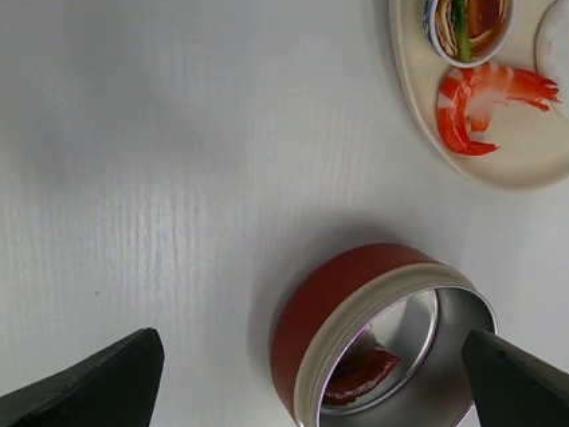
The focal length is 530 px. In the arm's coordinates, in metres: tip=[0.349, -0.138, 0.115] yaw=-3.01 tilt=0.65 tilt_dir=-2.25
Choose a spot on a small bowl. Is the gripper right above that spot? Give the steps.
Small bowl: pixel (430, 8)
Going straight down, the gripper lands at: (204, 229)
Gap right in the image ≈ 0.093 m
Gap up in the image ≈ 0.090 m
Image right, in the arm's axes = (cos(yaw), sin(yaw)) = (cos(-3.01), sin(-3.01)) = (-0.991, -0.131)
Image up, in the arm's axes = (-sin(yaw), cos(yaw)) = (0.131, -0.991)
Move = gap right × image right + gap up × image up = 0.093 × (-0.991, -0.131) + 0.090 × (0.131, -0.991) = (-0.080, -0.101) m
Target = tip + move = (0.349, -0.138) + (-0.080, -0.101) = (0.269, -0.239) m
Length of the move = √((-0.080)² + (-0.101)²) = 0.129 m
Lined up (within 0.02 m)? 0.129 ≥ 0.02, so no
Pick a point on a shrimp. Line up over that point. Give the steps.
Shrimp: pixel (469, 94)
Going straight down, the gripper lands at: (204, 229)
Gap right in the image ≈ 0.127 m
Gap up in the image ≈ 0.055 m
Image right, in the arm's axes = (cos(yaw), sin(yaw)) = (cos(-3.01), sin(-3.01)) = (-0.991, -0.131)
Image up, in the arm's axes = (-sin(yaw), cos(yaw)) = (0.131, -0.991)
Move = gap right × image right + gap up × image up = 0.127 × (-0.991, -0.131) + 0.055 × (0.131, -0.991) = (-0.119, -0.071) m
Target = tip + move = (0.349, -0.138) + (-0.119, -0.071) = (0.230, -0.209) m
Length of the move = √((-0.119)² + (-0.071)²) = 0.139 m
Lined up before the move (within 0.02 m)? 0.139 ≥ 0.02, so no
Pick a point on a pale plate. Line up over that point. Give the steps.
Pale plate: pixel (545, 148)
Going straight down, the gripper lands at: (204, 229)
Gap right in the image ≈ 0.202 m
Gap up in the image ≈ 0.022 m
Image right, in the arm's axes = (cos(yaw), sin(yaw)) = (cos(-3.01), sin(-3.01)) = (-0.991, -0.131)
Image up, in the arm's axes = (-sin(yaw), cos(yaw)) = (0.131, -0.991)
Move = gap right × image right + gap up × image up = 0.202 × (-0.991, -0.131) + 0.022 × (0.131, -0.991) = (-0.197, -0.048) m
Target = tip + move = (0.349, -0.138) + (-0.197, -0.048) = (0.152, -0.186) m
Length of the move = √((-0.197)² + (-0.048)²) = 0.203 m
Lined up before the move (within 0.02 m)? 0.203 ≥ 0.02, so no
